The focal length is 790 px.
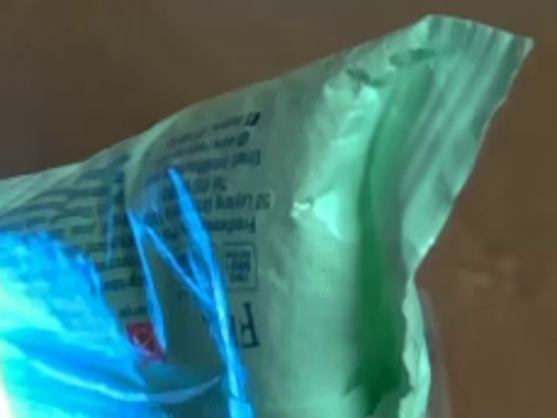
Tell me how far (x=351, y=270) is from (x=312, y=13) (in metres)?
0.116

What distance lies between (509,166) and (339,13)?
5.5 centimetres

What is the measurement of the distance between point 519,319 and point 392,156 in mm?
145

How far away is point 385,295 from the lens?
8.5cm

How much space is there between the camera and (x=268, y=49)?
0.195 meters

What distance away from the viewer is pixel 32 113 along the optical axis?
232 millimetres

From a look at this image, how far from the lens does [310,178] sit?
3.22 inches

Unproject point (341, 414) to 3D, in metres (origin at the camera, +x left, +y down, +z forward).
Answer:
(-0.007, 0.021, 0.080)

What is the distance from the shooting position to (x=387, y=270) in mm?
85

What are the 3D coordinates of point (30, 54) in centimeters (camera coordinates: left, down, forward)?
(6.8, -4.2, 22.0)

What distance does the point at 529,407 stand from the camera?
234 mm

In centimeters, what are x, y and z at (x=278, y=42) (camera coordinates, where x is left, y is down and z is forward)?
(0.0, -4.1, 19.3)

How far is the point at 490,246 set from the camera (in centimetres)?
20.6

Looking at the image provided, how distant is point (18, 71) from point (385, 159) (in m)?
0.166

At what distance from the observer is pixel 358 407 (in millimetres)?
82

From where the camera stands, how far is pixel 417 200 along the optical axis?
87 mm

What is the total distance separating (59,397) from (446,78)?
0.283 ft
